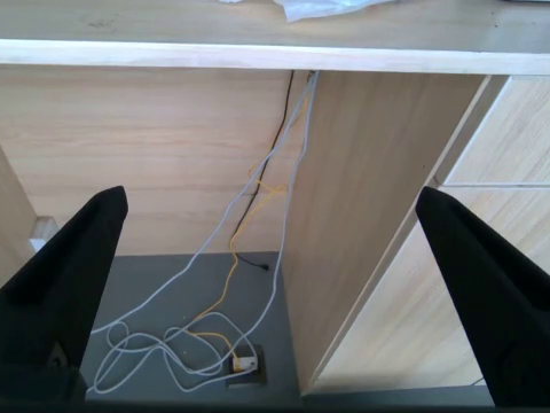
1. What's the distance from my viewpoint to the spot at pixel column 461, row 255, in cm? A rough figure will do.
11
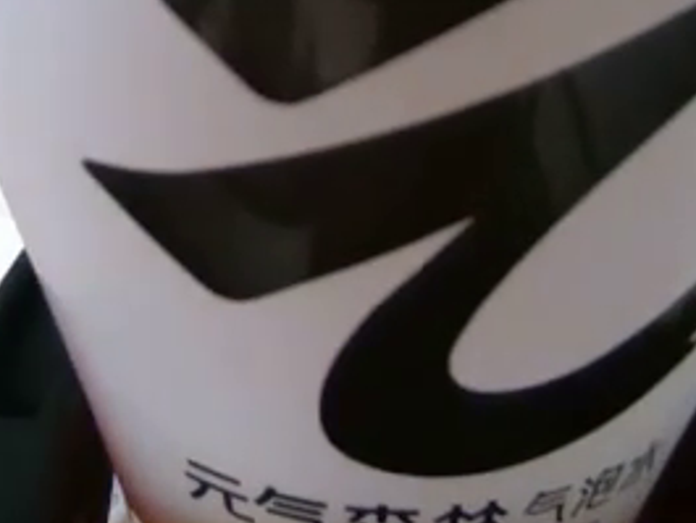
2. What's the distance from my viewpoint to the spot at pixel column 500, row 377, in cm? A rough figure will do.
6
